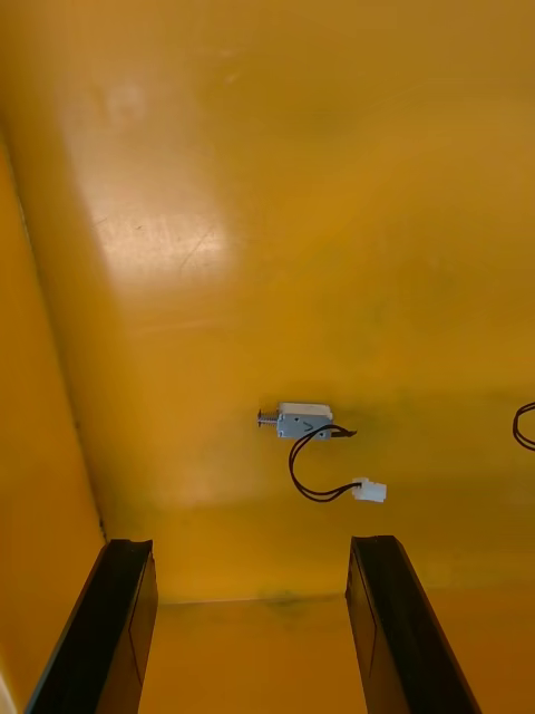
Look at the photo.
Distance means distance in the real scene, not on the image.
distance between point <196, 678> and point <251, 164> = 198 mm
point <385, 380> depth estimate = 172 mm
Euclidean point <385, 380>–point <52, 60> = 167 mm
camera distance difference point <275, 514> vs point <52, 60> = 39 mm
